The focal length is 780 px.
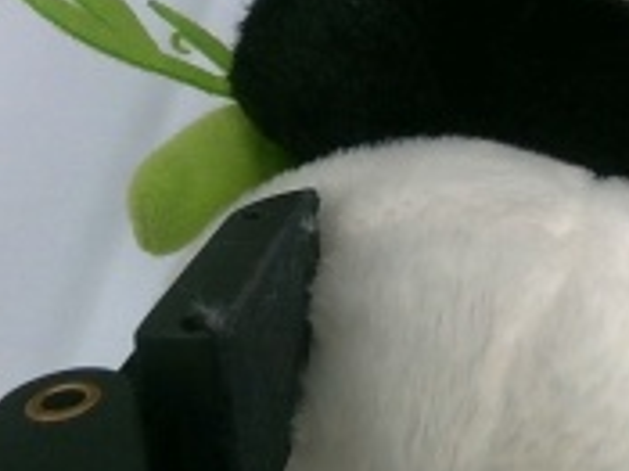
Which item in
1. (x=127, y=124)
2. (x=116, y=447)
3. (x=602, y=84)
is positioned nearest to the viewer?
(x=116, y=447)

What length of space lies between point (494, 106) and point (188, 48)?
0.166 meters

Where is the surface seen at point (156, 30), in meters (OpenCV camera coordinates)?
(-0.051, -0.068, 0.271)

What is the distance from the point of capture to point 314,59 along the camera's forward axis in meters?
0.109

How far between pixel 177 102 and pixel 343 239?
0.182 metres

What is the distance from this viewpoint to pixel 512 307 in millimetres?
75

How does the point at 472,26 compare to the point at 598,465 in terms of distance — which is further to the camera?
the point at 472,26

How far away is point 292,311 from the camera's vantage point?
0.263 ft

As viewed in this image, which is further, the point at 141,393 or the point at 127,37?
the point at 127,37

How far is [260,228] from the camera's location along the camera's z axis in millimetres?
81

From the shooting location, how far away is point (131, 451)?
6.0cm

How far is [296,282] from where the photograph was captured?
8.2 centimetres

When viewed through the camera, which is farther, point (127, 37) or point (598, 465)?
point (127, 37)

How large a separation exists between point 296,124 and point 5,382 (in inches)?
6.23

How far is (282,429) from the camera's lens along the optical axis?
0.078 m

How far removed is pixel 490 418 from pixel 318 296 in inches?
0.94

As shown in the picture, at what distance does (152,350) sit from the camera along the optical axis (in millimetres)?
64

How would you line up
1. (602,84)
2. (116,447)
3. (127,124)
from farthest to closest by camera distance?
(127,124)
(602,84)
(116,447)

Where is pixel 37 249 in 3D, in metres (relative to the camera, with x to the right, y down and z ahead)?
(-0.079, 0.004, 0.249)

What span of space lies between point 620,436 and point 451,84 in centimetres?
7.0

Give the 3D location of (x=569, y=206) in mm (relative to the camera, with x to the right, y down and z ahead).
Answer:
(27, -3, 79)

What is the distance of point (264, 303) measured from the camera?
73 mm

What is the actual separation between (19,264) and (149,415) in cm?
19.6
